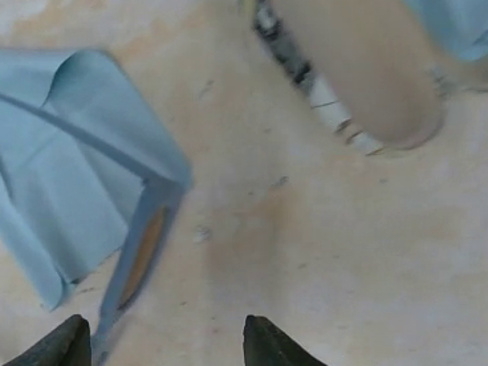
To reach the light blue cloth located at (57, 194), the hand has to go left.
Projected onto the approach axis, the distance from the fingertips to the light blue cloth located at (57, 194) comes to 0.112m.
